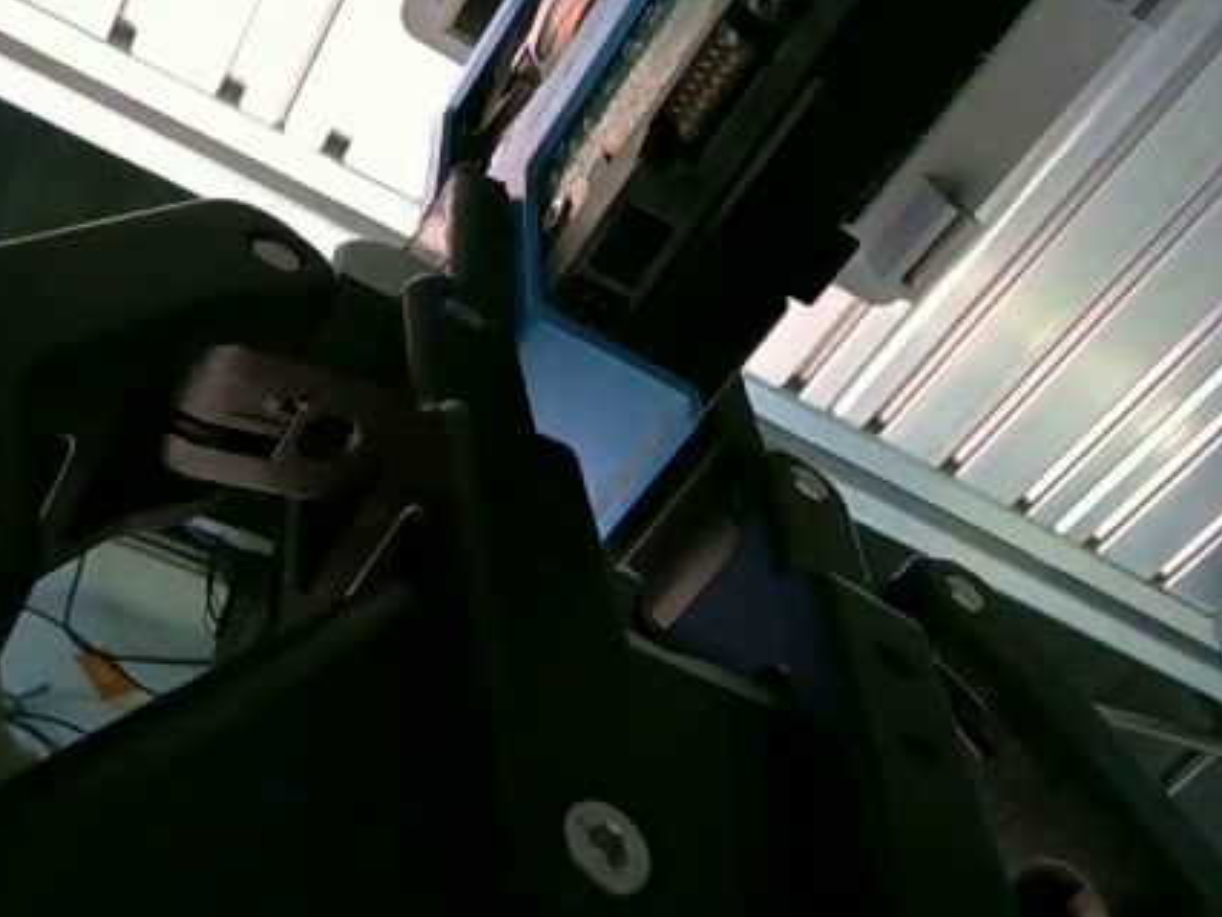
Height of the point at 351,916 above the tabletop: 34.4 centimetres.
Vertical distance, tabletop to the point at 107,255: 29.2 centimetres.
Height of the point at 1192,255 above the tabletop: 0.0 centimetres.
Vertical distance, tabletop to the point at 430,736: 33.0 centimetres.
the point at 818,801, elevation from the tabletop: 32.5 centimetres.
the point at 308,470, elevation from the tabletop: 29.2 centimetres.
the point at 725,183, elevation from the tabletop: 25.9 centimetres.
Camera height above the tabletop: 38.2 centimetres.
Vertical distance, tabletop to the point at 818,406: 0.0 centimetres.
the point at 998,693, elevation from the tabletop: 30.0 centimetres.
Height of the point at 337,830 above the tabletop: 33.9 centimetres.
